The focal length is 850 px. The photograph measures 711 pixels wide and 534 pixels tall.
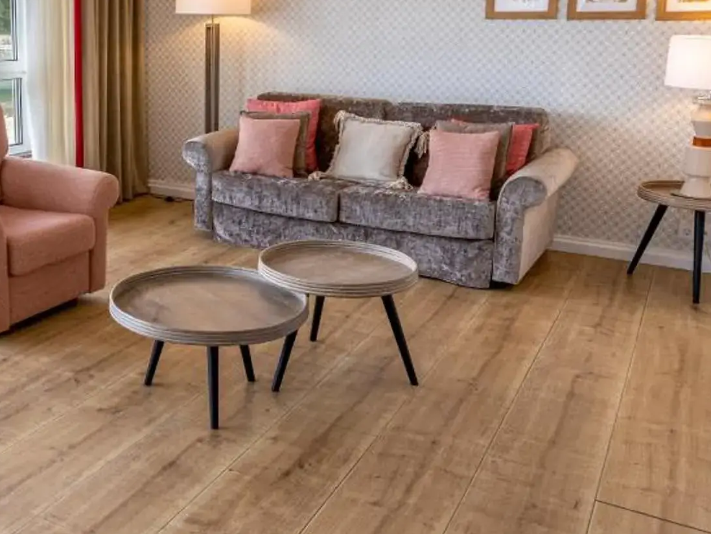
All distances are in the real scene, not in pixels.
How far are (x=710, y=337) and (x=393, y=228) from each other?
1.40m

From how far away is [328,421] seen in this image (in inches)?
117

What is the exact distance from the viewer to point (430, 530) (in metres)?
2.44

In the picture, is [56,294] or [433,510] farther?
[56,294]

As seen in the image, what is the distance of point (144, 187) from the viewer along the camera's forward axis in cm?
607

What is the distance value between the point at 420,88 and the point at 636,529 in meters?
3.22

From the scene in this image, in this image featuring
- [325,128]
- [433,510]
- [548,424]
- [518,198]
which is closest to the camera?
[433,510]

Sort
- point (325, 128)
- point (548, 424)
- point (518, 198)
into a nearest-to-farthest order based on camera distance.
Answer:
1. point (548, 424)
2. point (518, 198)
3. point (325, 128)

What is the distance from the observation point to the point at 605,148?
5014mm

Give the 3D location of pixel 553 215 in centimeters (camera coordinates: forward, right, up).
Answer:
(508, 102, 31)

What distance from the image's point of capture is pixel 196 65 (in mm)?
5777

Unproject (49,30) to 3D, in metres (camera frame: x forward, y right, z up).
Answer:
(4.93, -1.89, 1.47)

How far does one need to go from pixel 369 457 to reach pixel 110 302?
0.99 meters

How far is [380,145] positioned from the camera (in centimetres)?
481

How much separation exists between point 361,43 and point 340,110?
47 centimetres

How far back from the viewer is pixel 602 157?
16.5 ft

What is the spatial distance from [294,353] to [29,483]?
1310 millimetres

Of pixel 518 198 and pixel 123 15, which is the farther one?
pixel 123 15

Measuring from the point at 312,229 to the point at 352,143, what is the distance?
566mm

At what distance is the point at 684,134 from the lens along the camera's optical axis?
486 centimetres

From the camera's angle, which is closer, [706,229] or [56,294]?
[56,294]

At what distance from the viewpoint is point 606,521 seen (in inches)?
102

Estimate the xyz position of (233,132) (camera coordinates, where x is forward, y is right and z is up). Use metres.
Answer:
(5.14, -0.75, 0.82)
